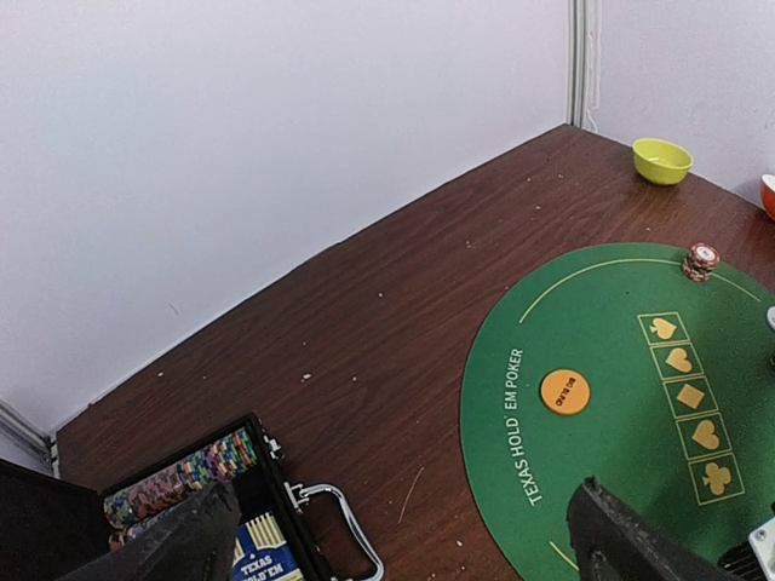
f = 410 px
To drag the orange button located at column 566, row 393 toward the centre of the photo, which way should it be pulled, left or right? left
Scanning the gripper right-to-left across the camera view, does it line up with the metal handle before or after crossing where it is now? after
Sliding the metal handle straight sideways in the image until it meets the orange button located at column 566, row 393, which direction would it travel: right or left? right
